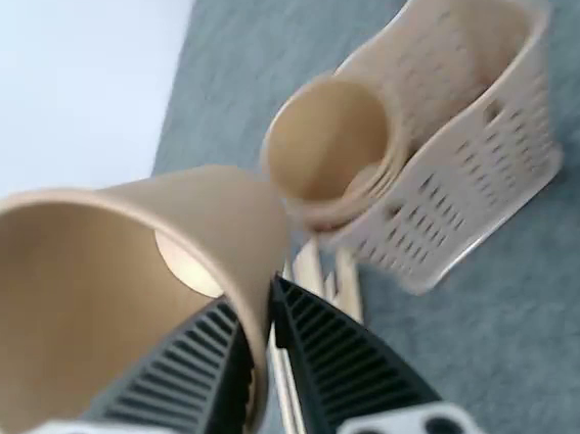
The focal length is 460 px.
Which is the far one, the spot at pixel [229, 377] or the spot at pixel [324, 286]? Reply in plain English.
Between the spot at pixel [229, 377] and the spot at pixel [324, 286], the one lying at greater depth is the spot at pixel [324, 286].
How far away from the viewer does the spot at pixel [571, 336] sit, in inches? Reply in plain English.
From the viewpoint of this photo, the spot at pixel [571, 336] is 11.2 inches away.
Estimate the distance between the camera and the spot at pixel [520, 344]. Use inches. Reply in plain English.
The distance from the camera to the spot at pixel [520, 344] comes out to 11.6 inches.
Are the camera and the spot at pixel [514, 279] more than 7 inches apart? Return a boolean.
true
Depth to the spot at pixel [556, 96], please. Use inches. Reply in plain English.
From the viewpoint of this photo, the spot at pixel [556, 96] is 12.2 inches away.
distance from camera to the spot at pixel [393, 407], in inches? Reply in plain English.
In this image, the depth of the spot at pixel [393, 407] is roughly 3.3 inches.
What is the Euclidean distance between the spot at pixel [229, 377] and the spot at pixel [520, 344], in inches? Reply in plain English.
In the real scene, the spot at pixel [229, 377] and the spot at pixel [520, 344] are separated by 10.2 inches, point to point.
Not the pixel distance, the real one: how far is the spot at pixel [514, 279] from the spot at pixel [556, 96], in inches? Reply in plain English.
In the real scene, the spot at pixel [514, 279] and the spot at pixel [556, 96] are separated by 5.0 inches, point to point.
